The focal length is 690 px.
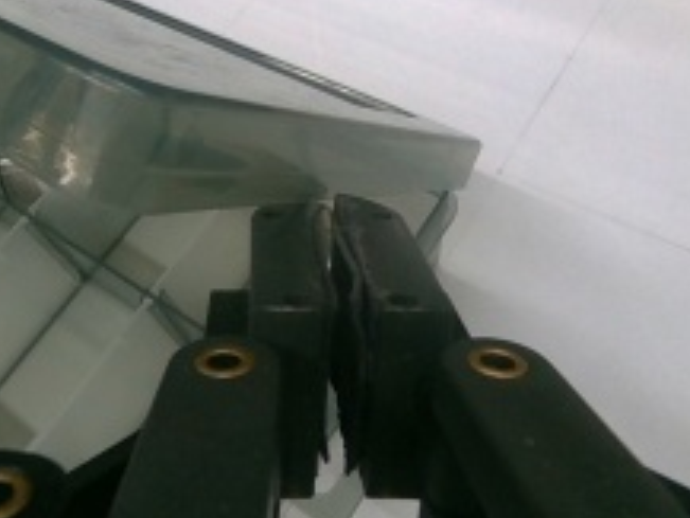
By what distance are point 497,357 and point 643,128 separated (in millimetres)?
176

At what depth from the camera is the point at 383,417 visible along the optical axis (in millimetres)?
81

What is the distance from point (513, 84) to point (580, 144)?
0.103 feet

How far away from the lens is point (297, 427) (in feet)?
0.267

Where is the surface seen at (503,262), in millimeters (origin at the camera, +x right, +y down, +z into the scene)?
(46, 1, 210)

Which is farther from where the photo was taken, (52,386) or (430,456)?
(52,386)

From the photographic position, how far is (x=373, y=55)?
0.251 m

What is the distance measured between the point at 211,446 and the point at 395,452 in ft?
0.095

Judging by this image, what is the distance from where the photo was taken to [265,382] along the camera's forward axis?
0.069 metres

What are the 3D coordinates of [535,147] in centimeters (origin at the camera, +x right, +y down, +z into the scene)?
(6.0, -3.6, 22.7)

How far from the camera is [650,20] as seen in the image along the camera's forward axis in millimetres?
245

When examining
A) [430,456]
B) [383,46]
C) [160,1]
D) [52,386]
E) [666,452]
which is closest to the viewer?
[430,456]

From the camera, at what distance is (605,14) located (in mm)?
248

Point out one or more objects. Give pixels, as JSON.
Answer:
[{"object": "lid", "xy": [71, 81]}]

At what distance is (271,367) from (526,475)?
0.087 ft

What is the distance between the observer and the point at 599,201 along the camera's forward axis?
216mm

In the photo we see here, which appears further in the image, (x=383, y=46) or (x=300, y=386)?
(x=383, y=46)

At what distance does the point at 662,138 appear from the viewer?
8.81 inches
